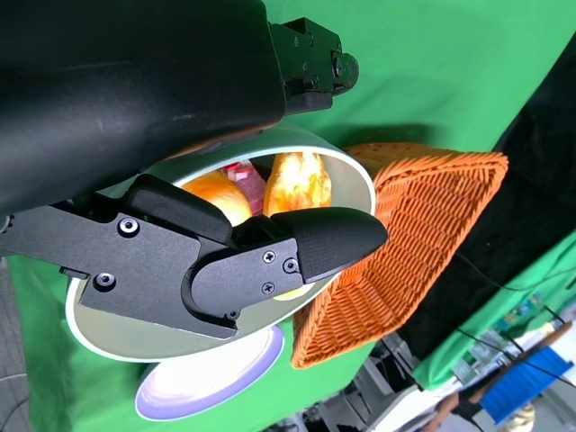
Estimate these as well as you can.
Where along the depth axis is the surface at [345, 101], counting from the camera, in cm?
roughly 32.7 centimetres

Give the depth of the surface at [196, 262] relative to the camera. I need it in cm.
roughly 11.3 centimetres

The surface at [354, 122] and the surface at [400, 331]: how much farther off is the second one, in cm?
roughly 74.8 centimetres

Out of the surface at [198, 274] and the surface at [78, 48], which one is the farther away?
the surface at [198, 274]

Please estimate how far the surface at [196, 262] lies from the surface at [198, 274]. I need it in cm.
roughly 0.4 centimetres

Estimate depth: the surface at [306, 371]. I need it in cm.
roughly 67.7 centimetres

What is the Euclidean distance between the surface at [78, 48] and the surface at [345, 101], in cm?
roughly 28.7 centimetres

